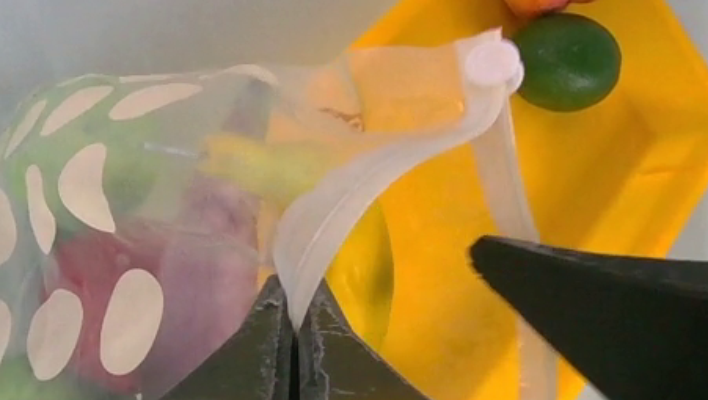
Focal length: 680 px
[request] Distance of the spot at pixel (583, 137) from the lens (centimetres)? Round it. Write numbers in words.
[reply] fifty-four centimetres
[request] depth from camera for the spot at pixel (575, 121)
In centimetres, please. Round it. Write numbers in words.
[reply] fifty-three centimetres
[request] Give the 3D distance separating the spot at pixel (575, 121) and the spot at pixel (291, 356). In centimetres, please. Round it. Write numbers in words.
[reply] forty-seven centimetres
[request] Report the point-to-point distance between the spot at pixel (415, 32) and the spot at pixel (451, 217). In centimetres, please. Round it. Write numbers in words.
[reply] thirteen centimetres
[request] Camera-to-spot at pixel (451, 217) range (centimetres)? Round it. Write numbers in words.
[reply] forty-six centimetres
[request] I'm wondering how far the spot at pixel (583, 137) is from the spot at pixel (451, 228). In centimetres, please. Round it. Write numbers in words.
[reply] fifteen centimetres
[request] Please report the distance between the lens and the spot at pixel (415, 32). In centimetres, please. Round it. Write numbers in words.
[reply] forty-six centimetres
